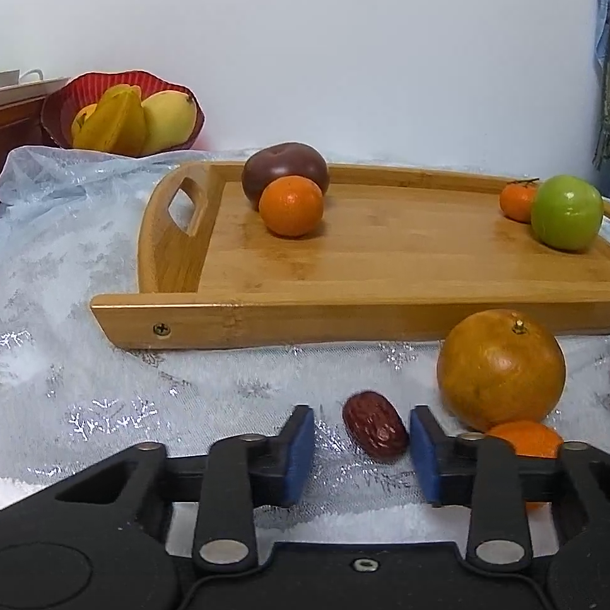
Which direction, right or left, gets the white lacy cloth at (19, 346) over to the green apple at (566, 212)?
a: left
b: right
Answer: b: right
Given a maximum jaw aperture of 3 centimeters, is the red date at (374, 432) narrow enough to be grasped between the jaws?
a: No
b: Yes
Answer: b: Yes
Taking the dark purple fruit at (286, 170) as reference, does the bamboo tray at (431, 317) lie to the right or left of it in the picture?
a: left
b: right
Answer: b: right
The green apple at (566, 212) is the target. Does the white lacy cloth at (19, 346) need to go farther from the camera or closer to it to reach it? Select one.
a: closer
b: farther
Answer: b: farther
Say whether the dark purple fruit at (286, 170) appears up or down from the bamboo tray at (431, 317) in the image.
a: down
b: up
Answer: b: up
